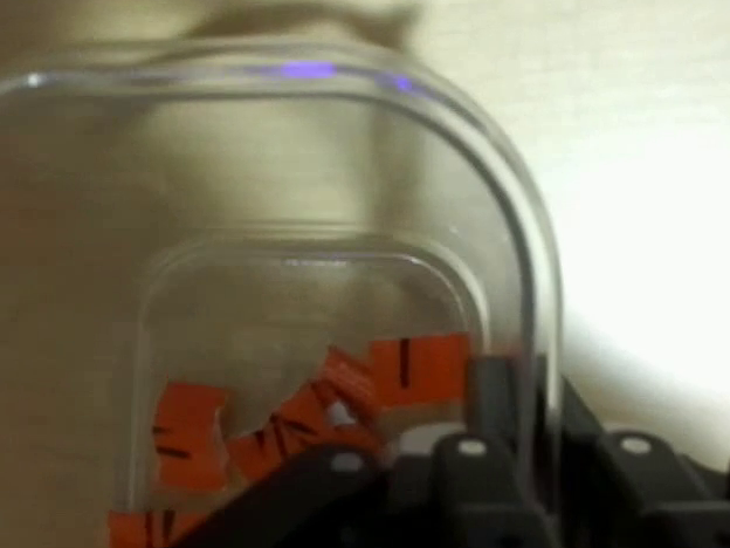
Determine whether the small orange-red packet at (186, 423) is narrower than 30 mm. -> Yes.
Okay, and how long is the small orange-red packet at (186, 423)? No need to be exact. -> 29 mm.
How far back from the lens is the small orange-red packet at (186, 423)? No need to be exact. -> 239 mm.
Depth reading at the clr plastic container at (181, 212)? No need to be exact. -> 249 mm.
